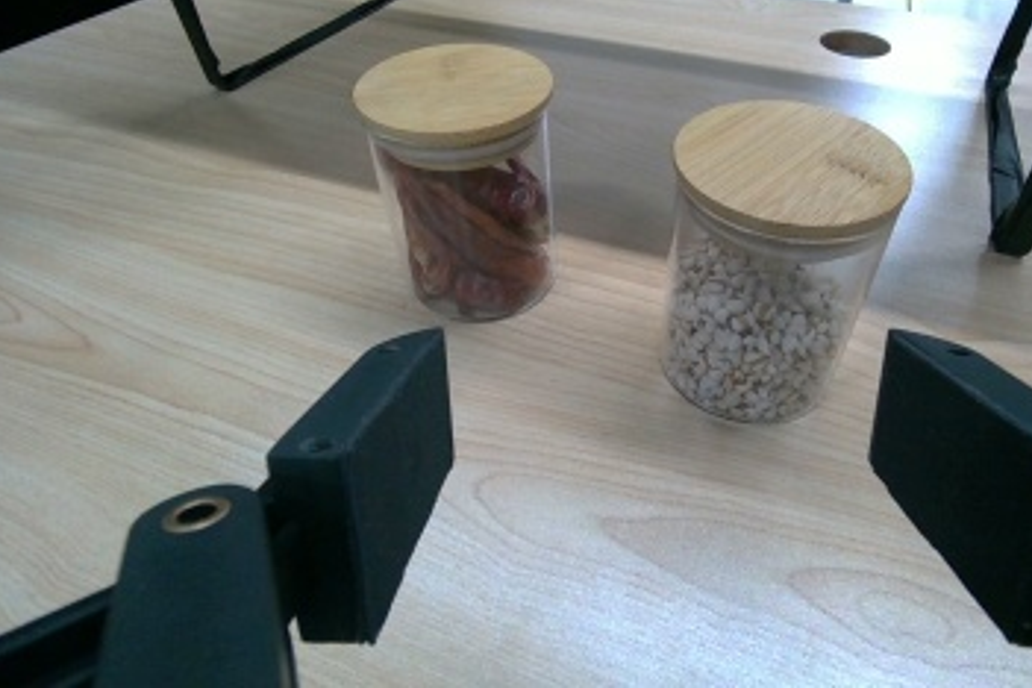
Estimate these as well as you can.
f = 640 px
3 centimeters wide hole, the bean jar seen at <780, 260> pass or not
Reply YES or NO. NO
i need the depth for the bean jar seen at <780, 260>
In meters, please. ~0.172 meters
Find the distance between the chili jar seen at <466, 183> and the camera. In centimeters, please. ~21.3 centimeters
